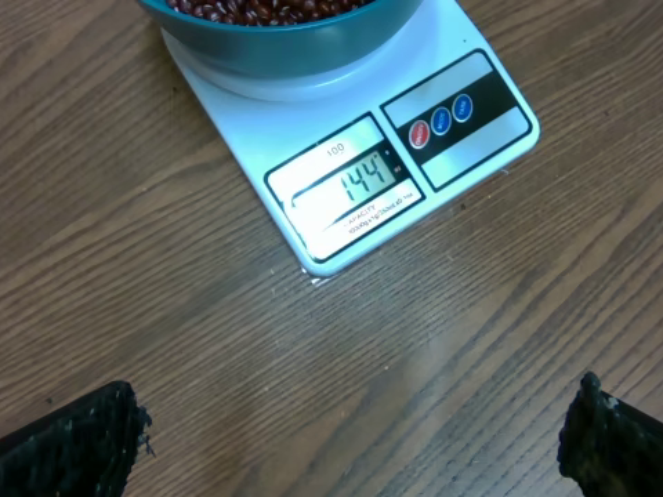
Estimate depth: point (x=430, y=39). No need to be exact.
Roughly 0.24 meters from the viewpoint.
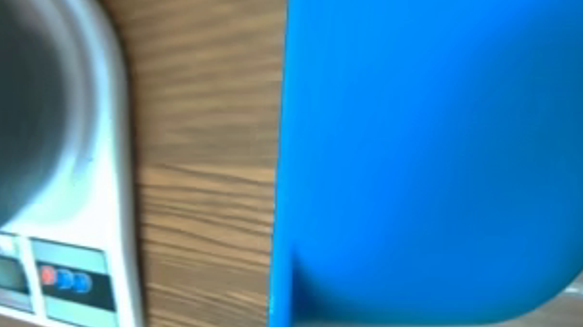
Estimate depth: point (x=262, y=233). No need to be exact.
Roughly 0.31 meters from the viewpoint.
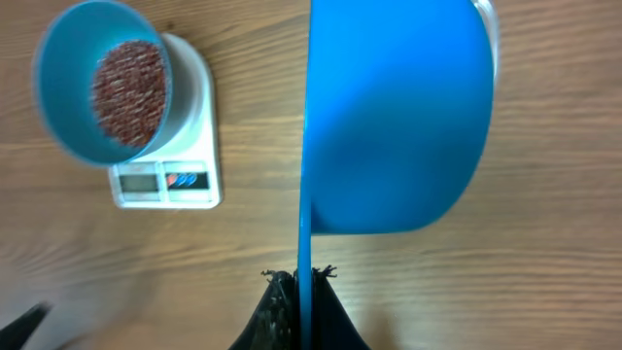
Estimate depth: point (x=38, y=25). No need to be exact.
Roughly 0.45 meters from the viewpoint.
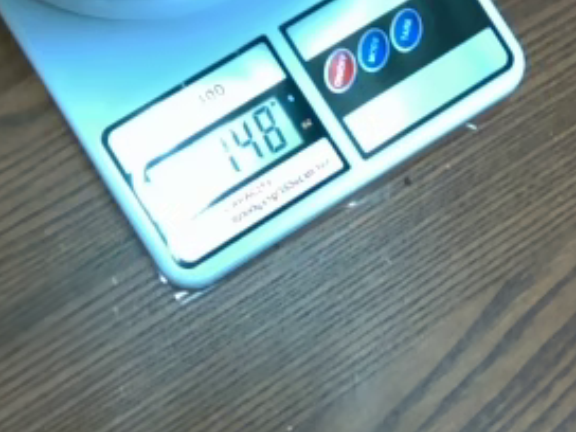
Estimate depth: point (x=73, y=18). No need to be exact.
Roughly 0.24 meters from the viewpoint.
